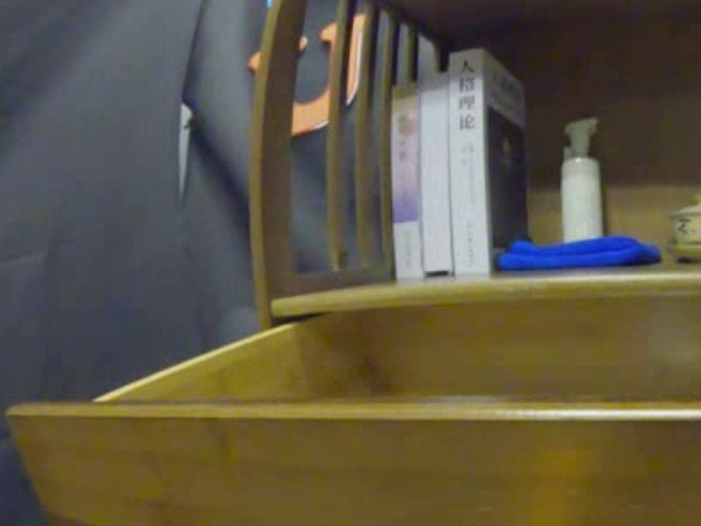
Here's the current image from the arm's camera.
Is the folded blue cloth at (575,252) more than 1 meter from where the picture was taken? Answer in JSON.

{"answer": false}

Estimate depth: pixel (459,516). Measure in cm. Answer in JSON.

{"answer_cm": 14.0}

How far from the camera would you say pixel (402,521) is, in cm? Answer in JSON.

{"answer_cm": 15.0}

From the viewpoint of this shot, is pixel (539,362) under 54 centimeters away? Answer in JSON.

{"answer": true}

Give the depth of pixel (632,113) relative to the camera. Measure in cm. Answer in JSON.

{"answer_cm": 62.0}

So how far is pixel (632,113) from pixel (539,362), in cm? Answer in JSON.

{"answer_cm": 41.7}

